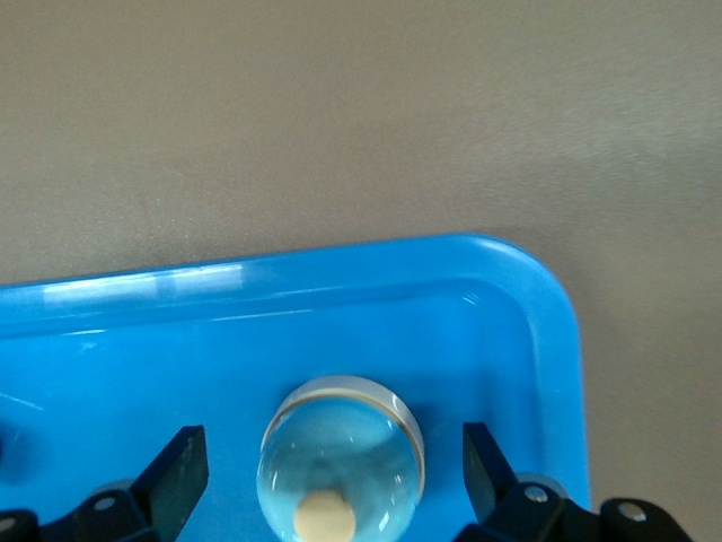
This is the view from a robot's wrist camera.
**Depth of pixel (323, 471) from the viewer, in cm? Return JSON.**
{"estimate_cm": 13.8}

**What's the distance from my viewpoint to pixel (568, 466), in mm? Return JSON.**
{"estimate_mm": 141}

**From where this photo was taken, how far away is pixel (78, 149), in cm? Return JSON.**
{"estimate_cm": 17.8}

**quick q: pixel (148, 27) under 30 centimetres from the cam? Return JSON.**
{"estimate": true}

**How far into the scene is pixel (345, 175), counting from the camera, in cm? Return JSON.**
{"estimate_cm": 16.8}

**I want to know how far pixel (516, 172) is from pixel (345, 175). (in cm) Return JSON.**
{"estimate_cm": 6.4}

